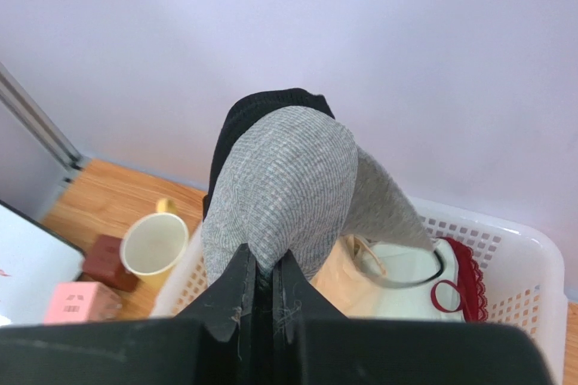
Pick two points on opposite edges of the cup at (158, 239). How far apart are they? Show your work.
Real span ~ 8.2 cm
Endpoints: (133, 273), (177, 215)
Apparent span = sqrt((177 - 133)**2 + (273 - 215)**2) = 73 px
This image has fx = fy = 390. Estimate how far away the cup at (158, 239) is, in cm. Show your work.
Depth = focal length * real span / apparent span = 390 * 8.2 / 73 = 43.8 cm
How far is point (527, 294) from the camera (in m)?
0.364
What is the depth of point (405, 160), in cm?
37.3
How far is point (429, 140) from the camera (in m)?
0.340
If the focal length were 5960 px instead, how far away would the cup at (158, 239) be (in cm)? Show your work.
Depth = focal length * real span / apparent span = 5960 * 8.2 / 73 = 669.5 cm
